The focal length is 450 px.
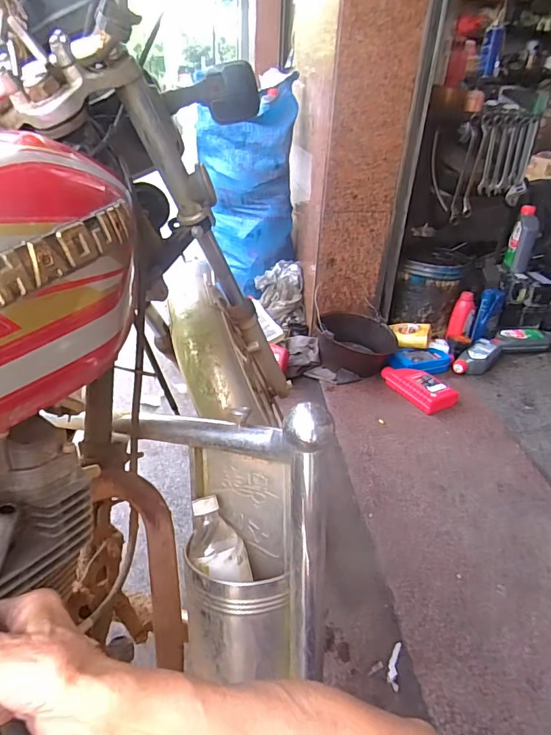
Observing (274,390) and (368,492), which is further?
(368,492)

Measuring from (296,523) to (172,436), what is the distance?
191mm

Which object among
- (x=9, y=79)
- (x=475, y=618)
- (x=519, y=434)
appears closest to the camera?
(x=9, y=79)

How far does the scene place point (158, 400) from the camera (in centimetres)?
146.5

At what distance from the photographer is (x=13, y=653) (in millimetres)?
265

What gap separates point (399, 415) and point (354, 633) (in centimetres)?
66.8

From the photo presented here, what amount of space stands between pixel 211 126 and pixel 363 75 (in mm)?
576

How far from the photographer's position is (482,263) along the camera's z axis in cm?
170.6

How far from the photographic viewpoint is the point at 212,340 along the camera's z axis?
2.237 ft

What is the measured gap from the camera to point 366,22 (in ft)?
3.735

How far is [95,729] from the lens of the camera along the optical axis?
0.259m

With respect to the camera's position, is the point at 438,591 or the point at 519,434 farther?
the point at 519,434

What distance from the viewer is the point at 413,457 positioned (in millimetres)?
1193

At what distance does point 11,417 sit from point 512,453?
4.142 feet

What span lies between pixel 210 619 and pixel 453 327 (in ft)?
4.619

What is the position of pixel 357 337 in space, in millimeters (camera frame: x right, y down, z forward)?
(302, -110, 1636)

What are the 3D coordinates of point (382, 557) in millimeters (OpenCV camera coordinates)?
(226, 402, 940)

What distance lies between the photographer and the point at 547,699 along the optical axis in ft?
2.346

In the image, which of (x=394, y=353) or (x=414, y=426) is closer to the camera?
(x=414, y=426)

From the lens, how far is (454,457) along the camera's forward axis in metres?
1.196

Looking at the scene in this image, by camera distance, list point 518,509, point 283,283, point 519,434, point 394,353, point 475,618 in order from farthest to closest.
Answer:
1. point 283,283
2. point 394,353
3. point 519,434
4. point 518,509
5. point 475,618

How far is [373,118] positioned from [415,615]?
48.99 inches

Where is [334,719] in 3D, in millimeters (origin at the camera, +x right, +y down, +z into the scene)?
(38, 230, 289)
